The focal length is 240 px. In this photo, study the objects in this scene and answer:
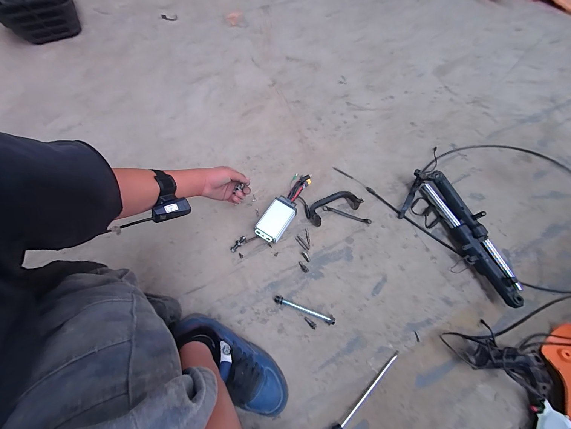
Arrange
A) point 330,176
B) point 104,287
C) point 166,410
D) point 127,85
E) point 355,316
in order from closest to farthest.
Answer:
point 166,410 < point 104,287 < point 355,316 < point 330,176 < point 127,85

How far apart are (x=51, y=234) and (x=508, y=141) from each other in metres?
1.17

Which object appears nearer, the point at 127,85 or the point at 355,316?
the point at 355,316

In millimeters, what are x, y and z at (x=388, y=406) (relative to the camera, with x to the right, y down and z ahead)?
(220, 411, 516)

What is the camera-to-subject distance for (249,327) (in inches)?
22.27

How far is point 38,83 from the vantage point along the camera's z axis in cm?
87.3

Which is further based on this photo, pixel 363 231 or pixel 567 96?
pixel 567 96

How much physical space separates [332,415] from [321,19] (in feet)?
4.58

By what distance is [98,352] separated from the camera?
243 millimetres

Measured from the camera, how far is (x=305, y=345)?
554mm

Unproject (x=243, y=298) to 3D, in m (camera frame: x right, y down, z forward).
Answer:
(-0.103, 0.205, 0.591)

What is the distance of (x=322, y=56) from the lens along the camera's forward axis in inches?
38.56

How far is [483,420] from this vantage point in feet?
1.68

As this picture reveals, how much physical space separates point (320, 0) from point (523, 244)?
1.26 meters

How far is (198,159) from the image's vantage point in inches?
29.35

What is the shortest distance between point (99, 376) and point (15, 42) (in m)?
1.32

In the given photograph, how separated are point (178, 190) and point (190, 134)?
0.34 m

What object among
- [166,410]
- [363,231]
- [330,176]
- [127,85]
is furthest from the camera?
[127,85]

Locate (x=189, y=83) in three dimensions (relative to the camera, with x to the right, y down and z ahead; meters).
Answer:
(-0.347, -0.476, 0.874)

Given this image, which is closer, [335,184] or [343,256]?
[343,256]

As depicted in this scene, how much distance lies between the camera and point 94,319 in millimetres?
271

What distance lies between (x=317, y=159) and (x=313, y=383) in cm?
59.8

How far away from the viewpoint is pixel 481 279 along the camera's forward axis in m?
0.63
